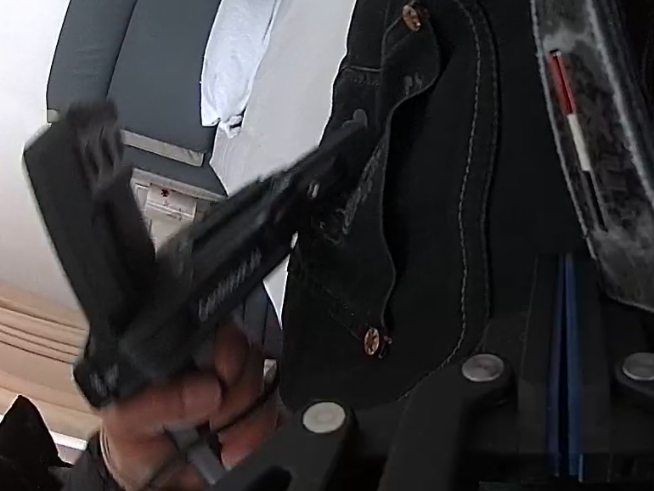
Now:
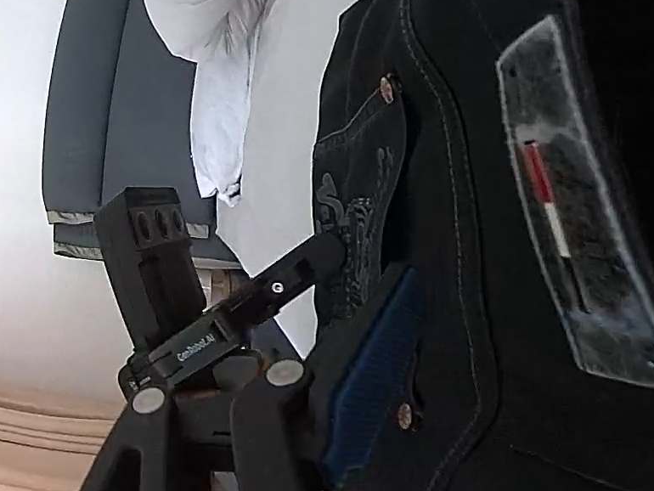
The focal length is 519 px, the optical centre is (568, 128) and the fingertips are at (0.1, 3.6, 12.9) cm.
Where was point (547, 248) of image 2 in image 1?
[571, 162]
